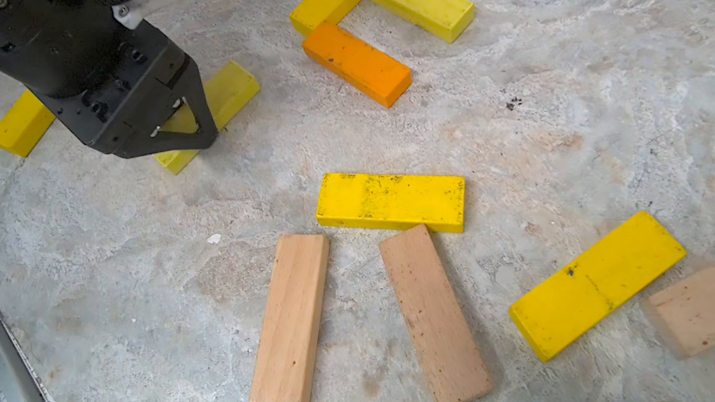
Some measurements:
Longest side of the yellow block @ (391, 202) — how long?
I'd say 0.091 meters.
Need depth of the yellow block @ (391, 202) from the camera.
That's 0.262 meters.
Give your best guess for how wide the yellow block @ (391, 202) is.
I'd estimate 0.032 meters.
